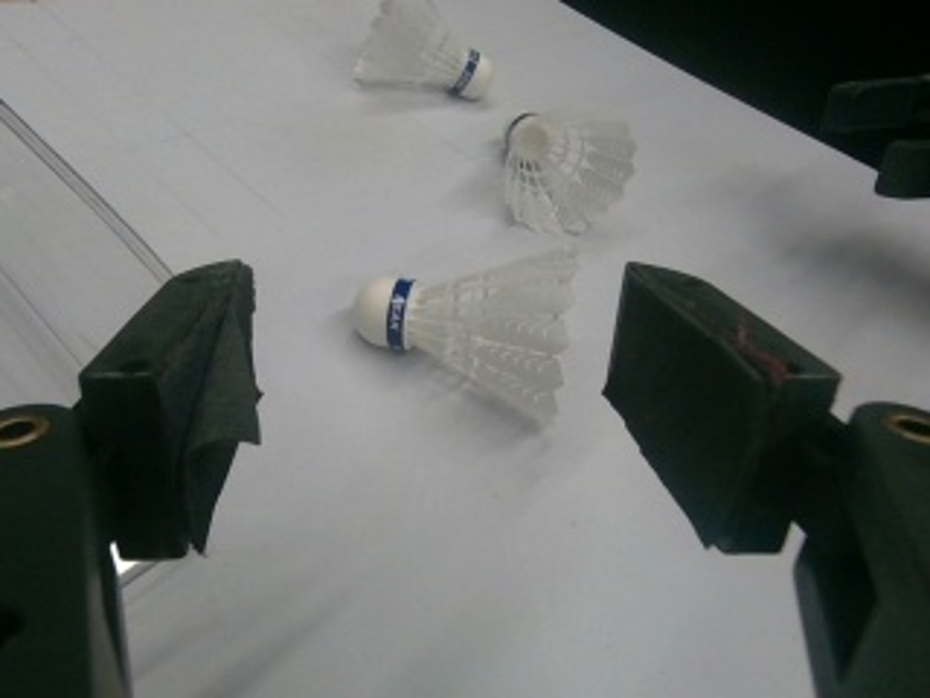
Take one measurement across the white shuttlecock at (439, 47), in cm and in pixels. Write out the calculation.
Actual size ≈ 6.6 cm
Opposite edges: (371, 38), (481, 54)
Apparent size = √((481 - 371)² + (54 - 38)²) = 111 px
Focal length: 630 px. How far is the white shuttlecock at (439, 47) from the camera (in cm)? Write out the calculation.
Distance from the camera = focal length · actual size / apparent size = 630 · 6.6 / 111 = 37.5 cm
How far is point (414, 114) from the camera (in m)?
0.371
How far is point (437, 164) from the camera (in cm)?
33.8
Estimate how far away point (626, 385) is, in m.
0.107
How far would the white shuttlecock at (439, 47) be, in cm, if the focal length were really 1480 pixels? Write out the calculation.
Distance from the camera = focal length · actual size / apparent size = 1480 · 6.6 / 111 = 88.0 cm
